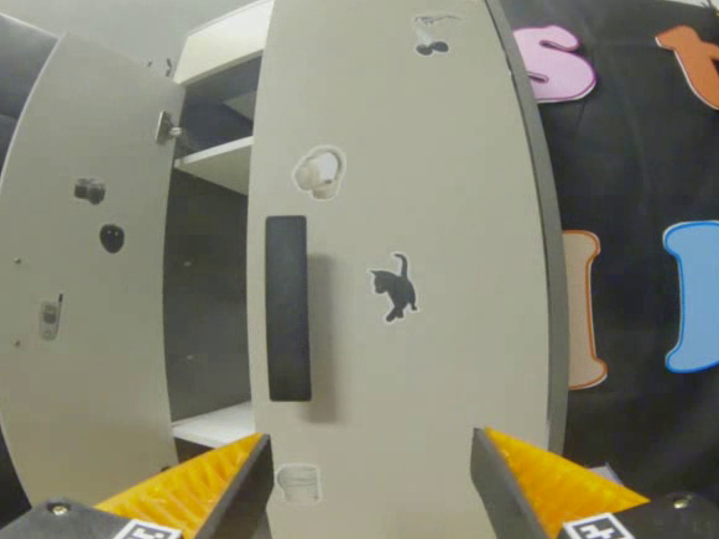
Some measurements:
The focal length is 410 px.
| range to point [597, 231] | 617mm |
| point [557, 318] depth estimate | 304mm |
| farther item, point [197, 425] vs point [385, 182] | point [197, 425] |
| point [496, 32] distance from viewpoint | 344mm |
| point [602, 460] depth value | 579mm |
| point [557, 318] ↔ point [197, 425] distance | 515mm |
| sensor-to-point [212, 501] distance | 88mm |
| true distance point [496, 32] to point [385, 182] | 251mm |
